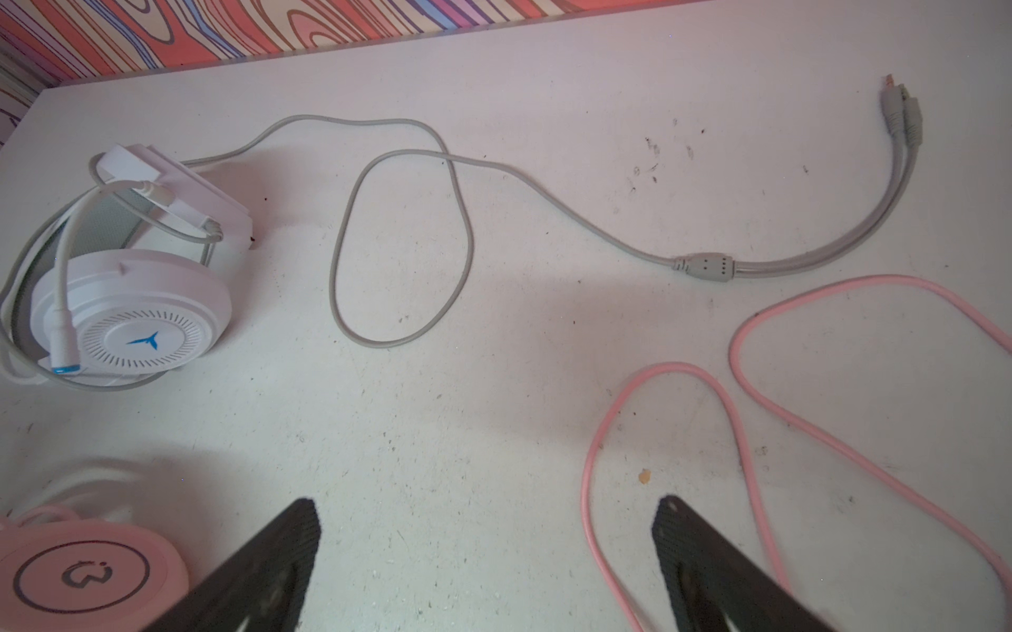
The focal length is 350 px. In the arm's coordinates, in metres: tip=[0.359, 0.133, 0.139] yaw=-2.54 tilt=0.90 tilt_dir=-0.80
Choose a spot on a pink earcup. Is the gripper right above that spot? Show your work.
Pink earcup: at (83, 575)
Going straight down, the gripper lands at: (526, 496)
Offset right in the picture ≈ -0.247 m
Offset up in the picture ≈ -0.038 m
Picture right, in the arm's axes = (cos(yaw), sin(yaw)) = (cos(-2.54), sin(-2.54)) = (-0.824, -0.566)
Picture up, in the arm's axes = (-sin(yaw), cos(yaw)) = (0.566, -0.824)
Move = offset right * picture right + offset up * picture up = -0.247 * (-0.824, -0.566) + (-0.038) * (0.566, -0.824) = (0.182, 0.171) m
Target = tip + move = (0.359, 0.133) + (0.182, 0.171) = (0.541, 0.304) m
Length of the move = sqrt(0.182^2 + 0.171^2) = 0.250 m
Lined up (within 0.02 m)? 0.250 >= 0.02, so no
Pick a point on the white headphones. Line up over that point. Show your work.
White headphones: at (131, 317)
Going straight down, the gripper lands at: (526, 496)
Offset right in the picture ≈ -0.237 m
Offset up in the picture ≈ 0.097 m
Picture right, in the arm's axes = (cos(yaw), sin(yaw)) = (cos(-2.54), sin(-2.54)) = (-0.824, -0.566)
Picture up, in the arm's axes = (-sin(yaw), cos(yaw)) = (0.566, -0.824)
Move = offset right * picture right + offset up * picture up = -0.237 * (-0.824, -0.566) + 0.097 * (0.566, -0.824) = (0.250, 0.054) m
Target = tip + move = (0.359, 0.133) + (0.250, 0.054) = (0.609, 0.187) m
Length of the move = sqrt(0.250^2 + 0.054^2) = 0.256 m
Lined up already (within 0.02 m)? 0.256 >= 0.02, so no
